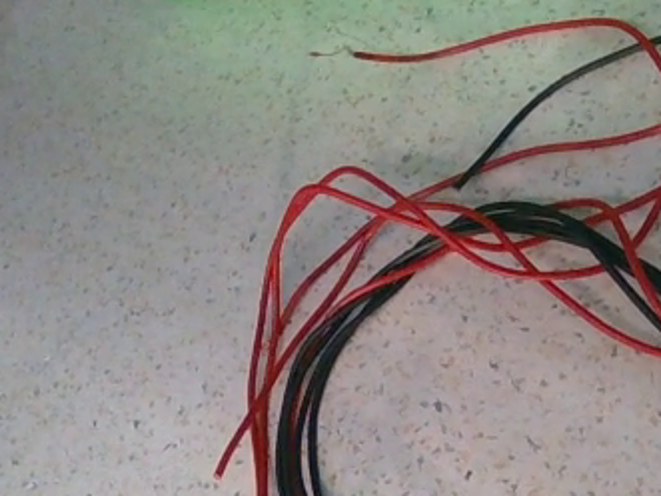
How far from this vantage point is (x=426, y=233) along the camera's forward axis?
334 millimetres

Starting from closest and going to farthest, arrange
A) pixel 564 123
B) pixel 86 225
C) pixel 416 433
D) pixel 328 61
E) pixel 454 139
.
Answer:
pixel 416 433, pixel 564 123, pixel 454 139, pixel 328 61, pixel 86 225

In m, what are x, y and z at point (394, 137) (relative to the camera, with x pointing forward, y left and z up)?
(0.366, -0.030, 0.051)

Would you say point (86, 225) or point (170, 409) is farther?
point (86, 225)

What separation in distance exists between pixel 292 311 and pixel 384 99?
0.367 ft

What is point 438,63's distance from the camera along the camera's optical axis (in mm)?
371

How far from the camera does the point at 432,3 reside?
1.281ft

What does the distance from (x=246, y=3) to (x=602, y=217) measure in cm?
26.9

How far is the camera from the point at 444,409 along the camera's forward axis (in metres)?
0.29

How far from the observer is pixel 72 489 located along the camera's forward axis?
0.38 meters

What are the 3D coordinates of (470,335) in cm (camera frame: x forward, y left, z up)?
(30.3, -5.5, -3.4)

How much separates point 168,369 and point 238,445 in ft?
0.20

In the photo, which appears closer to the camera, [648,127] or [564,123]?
[648,127]

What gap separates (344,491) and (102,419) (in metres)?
0.14

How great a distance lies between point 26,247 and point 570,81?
0.33m

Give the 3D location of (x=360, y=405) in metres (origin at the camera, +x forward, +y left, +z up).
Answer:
(0.314, -0.012, -0.064)

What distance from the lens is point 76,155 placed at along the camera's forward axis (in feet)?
1.62

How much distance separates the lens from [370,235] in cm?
34.6

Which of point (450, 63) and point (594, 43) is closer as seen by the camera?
point (594, 43)

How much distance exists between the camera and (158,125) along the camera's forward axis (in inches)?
18.20

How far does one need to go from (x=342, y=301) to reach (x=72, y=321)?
0.18 m

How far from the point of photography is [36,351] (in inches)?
17.03

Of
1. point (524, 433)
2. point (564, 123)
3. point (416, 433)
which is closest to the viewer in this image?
point (524, 433)
